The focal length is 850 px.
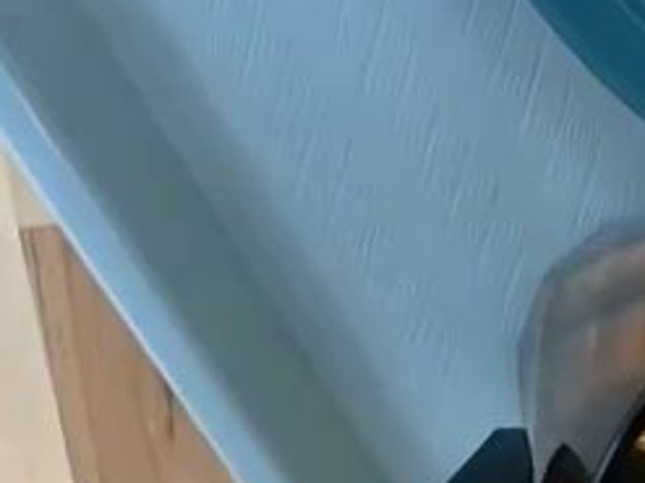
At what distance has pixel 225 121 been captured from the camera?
0.187 metres

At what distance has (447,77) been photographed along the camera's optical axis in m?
0.181

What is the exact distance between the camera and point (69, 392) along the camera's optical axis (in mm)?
199

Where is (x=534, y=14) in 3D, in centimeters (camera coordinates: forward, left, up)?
(17.8, -4.5, 4.8)

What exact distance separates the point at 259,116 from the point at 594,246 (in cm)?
7.7

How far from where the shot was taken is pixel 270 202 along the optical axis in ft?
0.617

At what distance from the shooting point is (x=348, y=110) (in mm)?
184

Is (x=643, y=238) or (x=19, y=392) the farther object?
(x=19, y=392)

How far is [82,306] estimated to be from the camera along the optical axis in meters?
0.197

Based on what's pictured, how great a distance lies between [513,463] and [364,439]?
0.104m

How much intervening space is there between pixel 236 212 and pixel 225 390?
0.127ft

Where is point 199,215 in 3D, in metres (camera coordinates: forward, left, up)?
(0.187, 0.025, 0.005)

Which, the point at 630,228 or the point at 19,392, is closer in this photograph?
the point at 630,228

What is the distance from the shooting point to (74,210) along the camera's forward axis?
0.561 feet

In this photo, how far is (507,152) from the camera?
18.1 cm

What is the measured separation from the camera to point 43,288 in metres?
0.197

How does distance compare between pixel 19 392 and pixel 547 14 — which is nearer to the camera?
pixel 547 14

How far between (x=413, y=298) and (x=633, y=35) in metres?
0.074

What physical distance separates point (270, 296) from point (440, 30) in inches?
2.65

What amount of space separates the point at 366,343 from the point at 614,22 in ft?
0.287

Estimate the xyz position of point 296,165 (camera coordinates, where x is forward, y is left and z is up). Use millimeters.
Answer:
(187, 5, 16)
